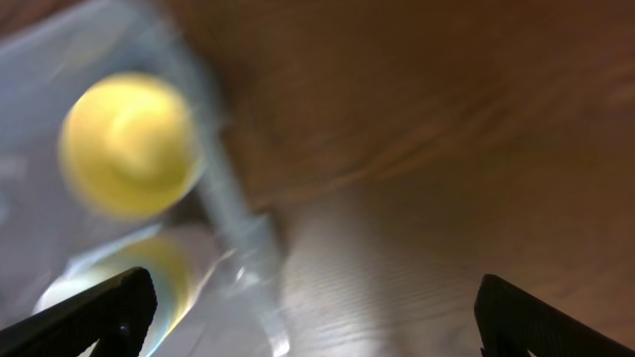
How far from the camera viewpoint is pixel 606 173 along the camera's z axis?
1.101 ft

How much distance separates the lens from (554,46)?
0.32 meters

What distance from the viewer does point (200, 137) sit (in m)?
0.34

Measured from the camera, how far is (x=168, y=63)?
33.8 cm

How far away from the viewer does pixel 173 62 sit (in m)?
0.34

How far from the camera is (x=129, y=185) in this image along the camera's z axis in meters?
0.33

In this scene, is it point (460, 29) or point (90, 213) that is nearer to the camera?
point (460, 29)

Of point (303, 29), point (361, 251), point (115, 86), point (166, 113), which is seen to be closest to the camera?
point (115, 86)

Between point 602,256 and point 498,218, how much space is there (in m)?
0.11

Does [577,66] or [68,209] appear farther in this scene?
[68,209]

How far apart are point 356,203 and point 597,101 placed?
25.2 centimetres

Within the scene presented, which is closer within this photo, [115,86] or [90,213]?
[115,86]

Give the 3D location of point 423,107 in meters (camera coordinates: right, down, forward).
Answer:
(0.105, -0.070, 0.334)

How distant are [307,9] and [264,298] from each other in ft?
1.00

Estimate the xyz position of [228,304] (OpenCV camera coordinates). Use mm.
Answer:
(-99, 140, 373)

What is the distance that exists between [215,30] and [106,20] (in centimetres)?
11.4

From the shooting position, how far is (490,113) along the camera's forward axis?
33.2 centimetres

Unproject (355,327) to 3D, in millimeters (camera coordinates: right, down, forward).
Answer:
(41, 163, 371)

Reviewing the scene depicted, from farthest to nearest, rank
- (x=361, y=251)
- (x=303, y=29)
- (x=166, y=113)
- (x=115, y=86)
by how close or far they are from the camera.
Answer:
(x=361, y=251), (x=303, y=29), (x=166, y=113), (x=115, y=86)

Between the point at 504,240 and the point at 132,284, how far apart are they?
358mm

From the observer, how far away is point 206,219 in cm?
36.0

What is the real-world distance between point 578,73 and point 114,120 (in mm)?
437

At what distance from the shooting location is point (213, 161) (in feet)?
1.15
